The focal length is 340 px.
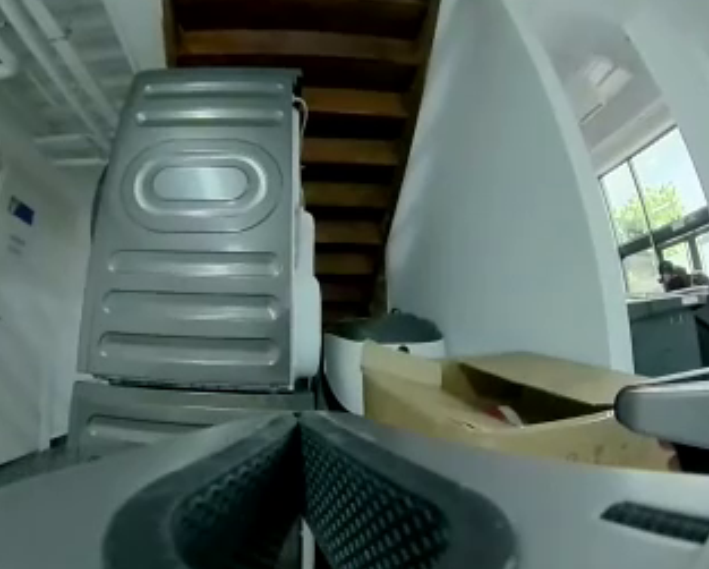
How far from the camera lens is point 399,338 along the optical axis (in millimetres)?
1426

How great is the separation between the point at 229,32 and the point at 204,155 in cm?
100.2

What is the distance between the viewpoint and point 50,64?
1.042 metres

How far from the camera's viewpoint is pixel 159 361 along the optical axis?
62.6cm

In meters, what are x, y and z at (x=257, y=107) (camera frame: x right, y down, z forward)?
(-0.239, -0.455, 0.779)

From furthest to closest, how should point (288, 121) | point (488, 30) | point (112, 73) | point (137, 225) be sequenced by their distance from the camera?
point (112, 73) → point (488, 30) → point (288, 121) → point (137, 225)

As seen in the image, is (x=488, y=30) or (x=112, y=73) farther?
(x=112, y=73)

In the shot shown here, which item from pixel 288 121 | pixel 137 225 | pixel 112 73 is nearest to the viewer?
pixel 137 225

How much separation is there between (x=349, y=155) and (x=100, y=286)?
1.428 m

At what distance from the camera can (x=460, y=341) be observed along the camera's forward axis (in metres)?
1.590

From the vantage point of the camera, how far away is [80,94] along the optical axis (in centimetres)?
133.5

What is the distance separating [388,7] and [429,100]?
0.636m

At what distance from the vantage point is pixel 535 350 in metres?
1.104

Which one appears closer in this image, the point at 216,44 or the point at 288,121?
the point at 288,121

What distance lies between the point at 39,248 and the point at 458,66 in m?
2.886

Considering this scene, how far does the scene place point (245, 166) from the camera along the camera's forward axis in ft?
2.448

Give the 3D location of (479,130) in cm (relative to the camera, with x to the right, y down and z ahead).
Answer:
(55.4, -64.8, 138.1)

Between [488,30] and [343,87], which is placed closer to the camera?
[488,30]

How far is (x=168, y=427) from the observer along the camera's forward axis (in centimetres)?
60.4

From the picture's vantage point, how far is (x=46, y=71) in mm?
1056

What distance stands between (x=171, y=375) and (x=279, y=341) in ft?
0.781

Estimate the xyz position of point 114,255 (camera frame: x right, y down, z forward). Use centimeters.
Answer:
(-52.6, -5.8, 63.5)

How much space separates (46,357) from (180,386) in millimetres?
2278
